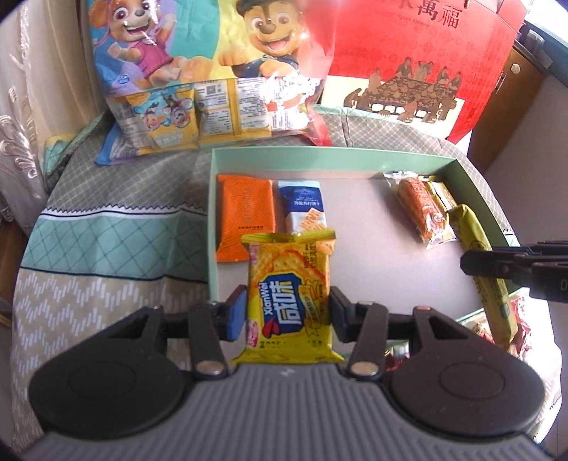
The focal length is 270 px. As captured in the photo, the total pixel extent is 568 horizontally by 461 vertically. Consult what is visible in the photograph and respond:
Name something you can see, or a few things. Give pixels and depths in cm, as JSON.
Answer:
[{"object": "red gift box", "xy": [419, 60], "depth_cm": 38.2}, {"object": "pale green box", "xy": [334, 153], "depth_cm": 33.0}, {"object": "blue-white cracker packet", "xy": [304, 209], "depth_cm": 30.8}, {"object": "orange sausage-like snack", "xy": [421, 209], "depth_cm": 31.6}, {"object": "patterned cloth", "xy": [107, 231], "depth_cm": 26.7}, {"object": "yellow cracker packet", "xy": [289, 294], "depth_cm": 13.5}]

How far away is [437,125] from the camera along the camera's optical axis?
1.690 ft

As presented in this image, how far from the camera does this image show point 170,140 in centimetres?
33.7

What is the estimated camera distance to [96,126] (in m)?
0.371

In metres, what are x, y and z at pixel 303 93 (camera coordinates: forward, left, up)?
(0.351, -0.025, 0.198)

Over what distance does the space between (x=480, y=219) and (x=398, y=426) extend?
399 mm

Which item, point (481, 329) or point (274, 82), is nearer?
point (481, 329)

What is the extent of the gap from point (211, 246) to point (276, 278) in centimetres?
11.0

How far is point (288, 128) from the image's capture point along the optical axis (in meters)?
0.381

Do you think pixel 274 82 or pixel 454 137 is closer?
pixel 274 82

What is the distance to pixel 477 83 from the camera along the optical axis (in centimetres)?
43.4

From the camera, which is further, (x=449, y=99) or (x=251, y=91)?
(x=449, y=99)

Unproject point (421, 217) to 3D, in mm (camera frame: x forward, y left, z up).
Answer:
(313, -177, 14)

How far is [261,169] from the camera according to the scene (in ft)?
1.088

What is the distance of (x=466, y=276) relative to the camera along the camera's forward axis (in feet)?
0.984

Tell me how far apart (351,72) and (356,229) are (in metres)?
0.292

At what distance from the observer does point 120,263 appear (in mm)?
254

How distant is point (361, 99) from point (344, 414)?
51.4 cm
